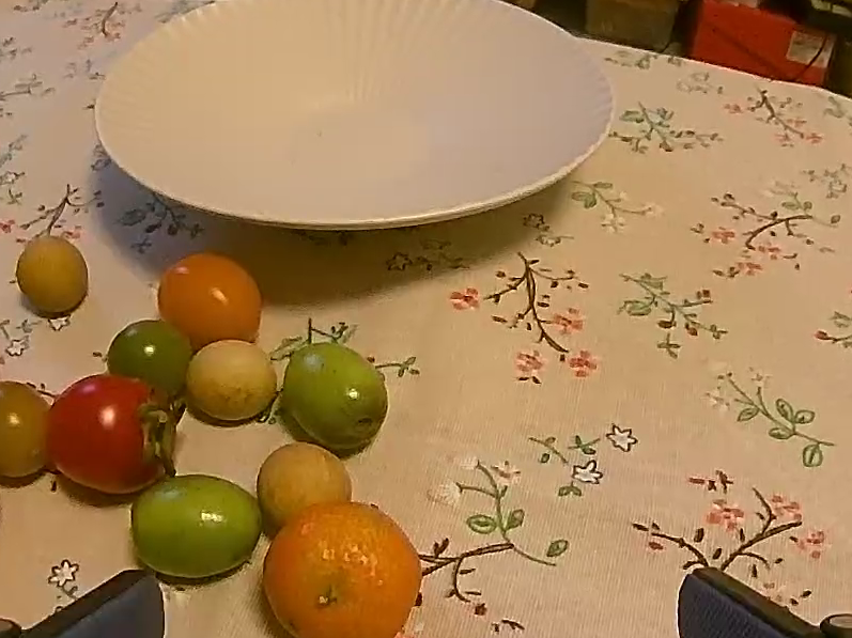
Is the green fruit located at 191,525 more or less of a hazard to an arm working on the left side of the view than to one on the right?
more
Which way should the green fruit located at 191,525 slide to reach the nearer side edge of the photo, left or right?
left
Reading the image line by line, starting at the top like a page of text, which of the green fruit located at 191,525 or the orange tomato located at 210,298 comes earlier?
the orange tomato
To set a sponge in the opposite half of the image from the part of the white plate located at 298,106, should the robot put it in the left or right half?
right
